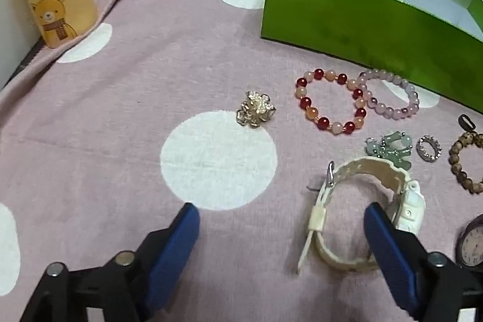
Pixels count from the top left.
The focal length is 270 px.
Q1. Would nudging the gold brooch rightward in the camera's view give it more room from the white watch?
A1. no

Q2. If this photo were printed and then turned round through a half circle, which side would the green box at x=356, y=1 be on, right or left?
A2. left

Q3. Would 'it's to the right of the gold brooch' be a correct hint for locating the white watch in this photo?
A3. yes

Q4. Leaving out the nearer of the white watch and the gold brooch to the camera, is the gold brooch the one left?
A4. yes

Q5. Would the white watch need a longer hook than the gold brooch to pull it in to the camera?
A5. no

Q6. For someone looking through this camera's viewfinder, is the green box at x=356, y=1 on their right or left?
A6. right

